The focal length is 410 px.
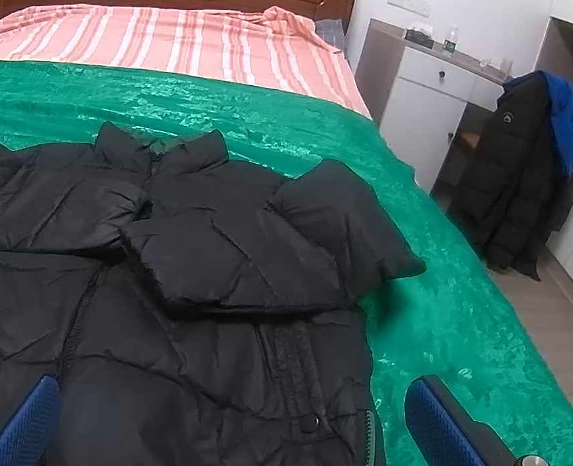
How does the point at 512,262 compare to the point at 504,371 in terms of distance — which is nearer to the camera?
the point at 504,371

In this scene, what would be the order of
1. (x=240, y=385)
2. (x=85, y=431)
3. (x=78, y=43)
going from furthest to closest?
(x=78, y=43) → (x=240, y=385) → (x=85, y=431)

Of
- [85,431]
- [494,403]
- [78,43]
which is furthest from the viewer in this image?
[78,43]

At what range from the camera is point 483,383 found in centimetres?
43.0

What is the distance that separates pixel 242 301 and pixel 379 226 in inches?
8.06

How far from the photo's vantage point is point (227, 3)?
5.700 feet

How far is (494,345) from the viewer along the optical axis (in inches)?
19.27

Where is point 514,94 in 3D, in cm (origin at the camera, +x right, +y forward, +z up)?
(99.7, 152.9, 59.5)

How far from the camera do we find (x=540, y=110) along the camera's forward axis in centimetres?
146.6

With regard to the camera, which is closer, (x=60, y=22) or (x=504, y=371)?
(x=504, y=371)

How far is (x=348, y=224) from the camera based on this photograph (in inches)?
17.77

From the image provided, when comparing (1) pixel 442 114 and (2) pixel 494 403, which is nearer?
(2) pixel 494 403

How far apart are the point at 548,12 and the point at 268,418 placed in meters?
2.95

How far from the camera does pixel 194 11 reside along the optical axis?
64.13 inches

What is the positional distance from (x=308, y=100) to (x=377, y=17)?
3.795 feet

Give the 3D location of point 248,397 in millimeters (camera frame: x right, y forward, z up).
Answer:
(-27, 304, -127)

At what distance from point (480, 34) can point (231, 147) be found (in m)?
2.11

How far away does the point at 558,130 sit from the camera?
1.49 metres

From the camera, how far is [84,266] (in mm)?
344

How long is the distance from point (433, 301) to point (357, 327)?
178mm

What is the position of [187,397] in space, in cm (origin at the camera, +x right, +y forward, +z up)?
(-6.7, 26.8, -11.4)

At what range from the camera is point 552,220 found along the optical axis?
181.2 cm

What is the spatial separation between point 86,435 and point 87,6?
189.9 centimetres
